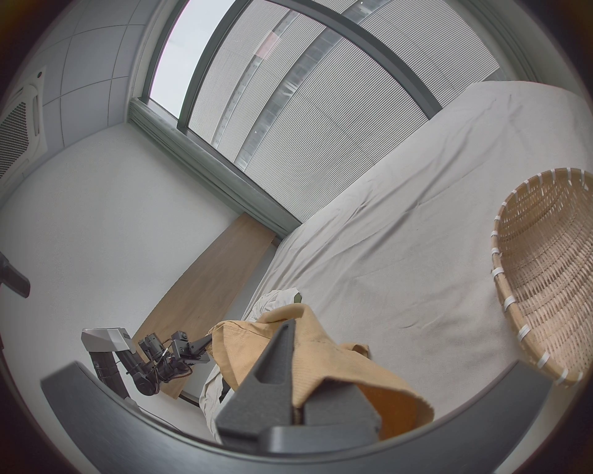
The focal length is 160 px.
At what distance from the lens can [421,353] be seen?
0.17 metres

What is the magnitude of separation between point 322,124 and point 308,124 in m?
0.10

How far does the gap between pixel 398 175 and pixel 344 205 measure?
34.5 cm

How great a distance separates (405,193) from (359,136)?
2.406ft

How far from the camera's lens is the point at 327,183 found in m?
1.22

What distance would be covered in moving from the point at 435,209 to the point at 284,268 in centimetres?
78.7

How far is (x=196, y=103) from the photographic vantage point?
3.581ft

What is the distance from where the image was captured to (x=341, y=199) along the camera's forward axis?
984 millimetres

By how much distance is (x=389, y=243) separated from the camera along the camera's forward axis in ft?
1.28

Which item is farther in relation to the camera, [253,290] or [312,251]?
[253,290]

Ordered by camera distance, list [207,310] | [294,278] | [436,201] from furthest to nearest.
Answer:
[207,310], [294,278], [436,201]

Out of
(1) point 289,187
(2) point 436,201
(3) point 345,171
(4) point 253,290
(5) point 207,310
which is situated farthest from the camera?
(1) point 289,187

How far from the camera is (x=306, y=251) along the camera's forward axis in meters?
0.87

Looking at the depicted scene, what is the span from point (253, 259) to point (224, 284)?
1.055 feet

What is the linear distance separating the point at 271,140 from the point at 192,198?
0.88 metres

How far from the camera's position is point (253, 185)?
55.73 inches

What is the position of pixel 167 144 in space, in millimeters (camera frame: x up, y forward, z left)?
(917, 1170, 1264)

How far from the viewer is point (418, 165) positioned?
0.48 meters

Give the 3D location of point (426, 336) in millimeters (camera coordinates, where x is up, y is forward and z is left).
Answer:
(-152, 177, -202)

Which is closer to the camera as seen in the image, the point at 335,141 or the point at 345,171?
the point at 335,141

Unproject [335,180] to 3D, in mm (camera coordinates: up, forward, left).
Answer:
(446, 1184, -309)

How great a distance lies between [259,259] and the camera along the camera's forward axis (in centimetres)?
133.6
